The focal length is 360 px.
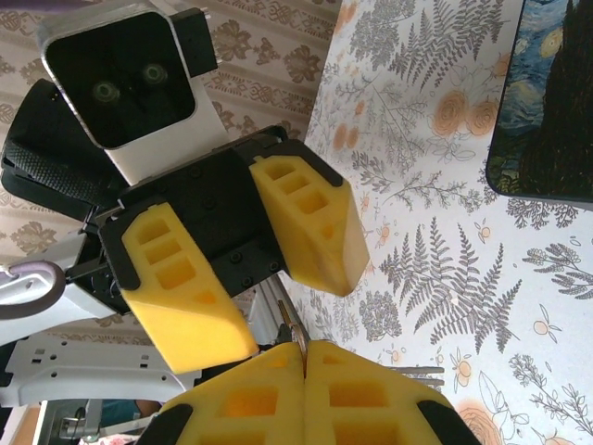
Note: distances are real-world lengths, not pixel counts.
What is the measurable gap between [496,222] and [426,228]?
0.071 meters

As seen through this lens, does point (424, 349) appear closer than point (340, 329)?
Yes

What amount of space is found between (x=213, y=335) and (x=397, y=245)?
28.3cm

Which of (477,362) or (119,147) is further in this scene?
(477,362)

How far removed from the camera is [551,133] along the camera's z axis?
0.149 meters

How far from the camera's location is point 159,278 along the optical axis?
10.9 cm

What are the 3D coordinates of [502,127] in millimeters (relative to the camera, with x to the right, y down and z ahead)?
(98, -46, 173)

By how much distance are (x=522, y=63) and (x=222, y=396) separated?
188mm

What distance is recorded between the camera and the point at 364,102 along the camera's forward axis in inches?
18.34

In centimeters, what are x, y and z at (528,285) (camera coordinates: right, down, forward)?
(14.4, 4.0, 22.5)

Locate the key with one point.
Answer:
(301, 341)

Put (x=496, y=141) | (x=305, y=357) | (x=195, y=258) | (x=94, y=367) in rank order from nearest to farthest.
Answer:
1. (x=305, y=357)
2. (x=195, y=258)
3. (x=496, y=141)
4. (x=94, y=367)

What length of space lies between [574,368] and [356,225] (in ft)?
0.546

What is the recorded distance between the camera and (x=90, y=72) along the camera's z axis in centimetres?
12.2

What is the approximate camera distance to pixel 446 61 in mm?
330

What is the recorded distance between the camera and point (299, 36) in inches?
26.31

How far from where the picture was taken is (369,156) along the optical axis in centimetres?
43.4

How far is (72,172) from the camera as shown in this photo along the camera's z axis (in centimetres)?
19.5
